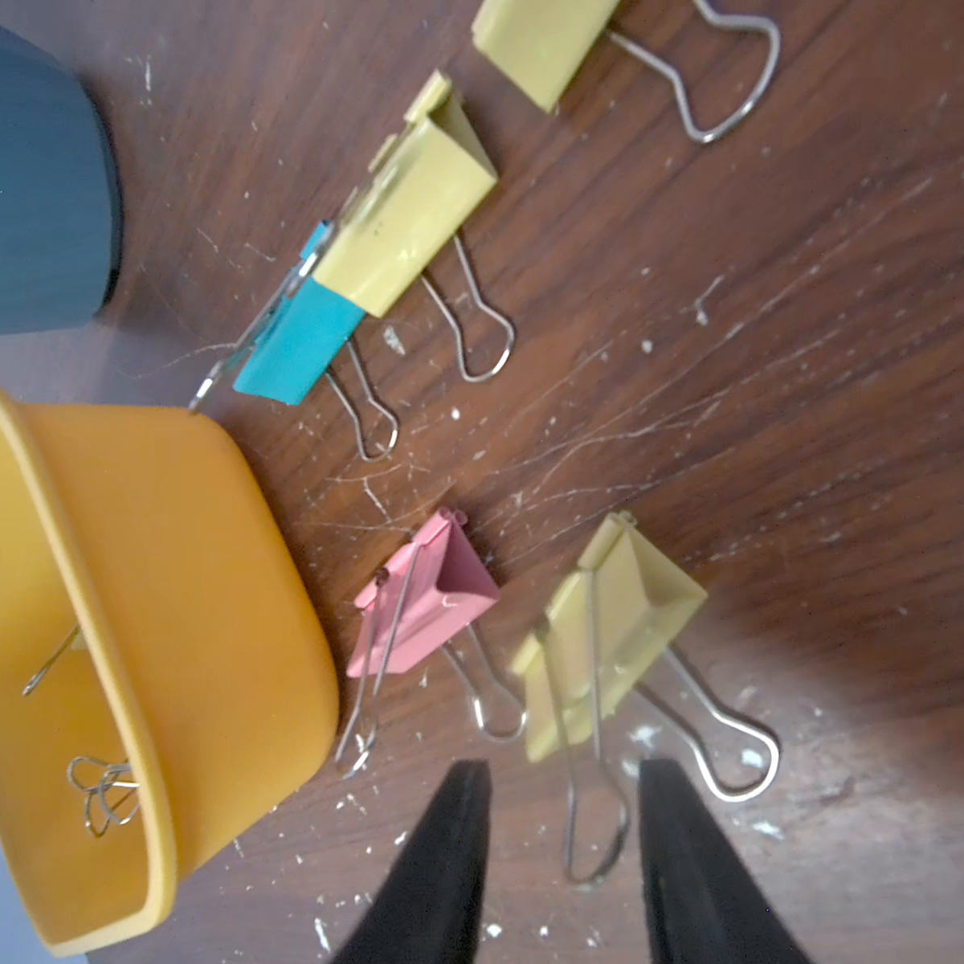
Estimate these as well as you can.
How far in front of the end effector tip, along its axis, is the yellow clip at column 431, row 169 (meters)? 0.078
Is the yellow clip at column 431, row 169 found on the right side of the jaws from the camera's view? no
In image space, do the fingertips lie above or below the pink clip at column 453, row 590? below
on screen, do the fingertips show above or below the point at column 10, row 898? above
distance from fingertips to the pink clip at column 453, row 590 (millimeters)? 58
